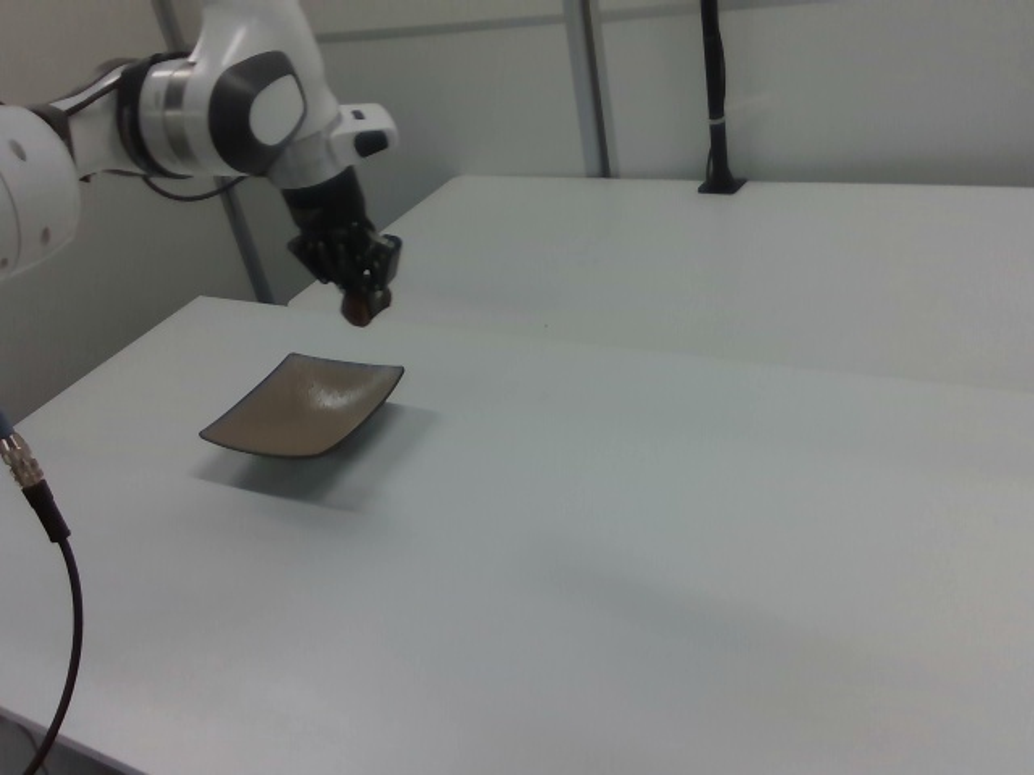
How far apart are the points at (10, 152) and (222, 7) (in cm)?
28.1
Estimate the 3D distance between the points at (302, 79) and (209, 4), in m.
0.10
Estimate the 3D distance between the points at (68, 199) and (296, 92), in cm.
26.2
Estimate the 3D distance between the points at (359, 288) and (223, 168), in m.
0.28
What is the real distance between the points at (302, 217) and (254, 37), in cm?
18.8
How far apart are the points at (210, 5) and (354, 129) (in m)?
0.16
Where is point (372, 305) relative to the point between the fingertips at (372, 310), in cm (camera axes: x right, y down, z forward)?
0.4, -0.3, -2.4
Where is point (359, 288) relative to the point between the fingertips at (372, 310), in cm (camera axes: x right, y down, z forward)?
-1.3, -2.4, -0.7
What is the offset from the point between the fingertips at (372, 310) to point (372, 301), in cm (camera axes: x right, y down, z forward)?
0.4, -0.8, -2.9
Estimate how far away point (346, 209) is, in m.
0.96
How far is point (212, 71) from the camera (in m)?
0.79
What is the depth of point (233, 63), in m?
0.80
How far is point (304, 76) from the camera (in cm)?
86.9
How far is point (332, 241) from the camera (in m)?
1.01
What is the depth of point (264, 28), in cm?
82.6
